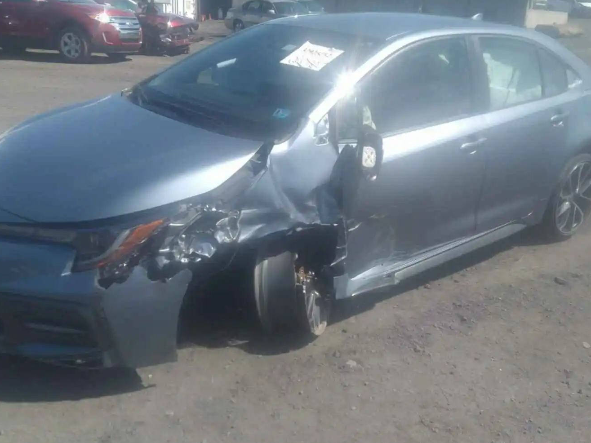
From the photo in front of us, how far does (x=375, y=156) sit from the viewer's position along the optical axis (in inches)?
151

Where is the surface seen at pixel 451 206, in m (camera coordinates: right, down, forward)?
(0.96, -0.09, 4.40)

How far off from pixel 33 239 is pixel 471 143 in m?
2.62

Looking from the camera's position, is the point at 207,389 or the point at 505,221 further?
the point at 505,221

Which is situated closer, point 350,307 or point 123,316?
point 123,316

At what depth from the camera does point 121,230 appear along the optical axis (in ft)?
10.3

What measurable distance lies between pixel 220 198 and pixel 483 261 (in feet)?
8.52

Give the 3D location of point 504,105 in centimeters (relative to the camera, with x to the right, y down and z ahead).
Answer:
(138, -77, 473)

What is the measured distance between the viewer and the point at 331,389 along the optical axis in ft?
11.8

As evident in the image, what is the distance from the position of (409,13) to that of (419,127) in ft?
4.28

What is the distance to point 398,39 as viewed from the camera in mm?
4252

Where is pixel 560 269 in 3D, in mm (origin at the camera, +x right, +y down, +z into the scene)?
(1922, 350, 5173)

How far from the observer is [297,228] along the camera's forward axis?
11.9 feet

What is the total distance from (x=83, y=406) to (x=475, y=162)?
269 centimetres

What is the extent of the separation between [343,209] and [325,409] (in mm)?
1045

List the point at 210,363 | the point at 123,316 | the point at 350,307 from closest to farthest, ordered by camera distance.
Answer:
1. the point at 123,316
2. the point at 210,363
3. the point at 350,307

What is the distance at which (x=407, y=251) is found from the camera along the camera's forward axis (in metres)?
4.27

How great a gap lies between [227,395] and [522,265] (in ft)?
8.82

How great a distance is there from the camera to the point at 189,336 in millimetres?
3960

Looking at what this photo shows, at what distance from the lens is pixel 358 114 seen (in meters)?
3.95

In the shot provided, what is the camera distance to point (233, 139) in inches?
145

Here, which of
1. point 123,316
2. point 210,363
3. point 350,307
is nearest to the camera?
point 123,316

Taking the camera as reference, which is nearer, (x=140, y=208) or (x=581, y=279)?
(x=140, y=208)
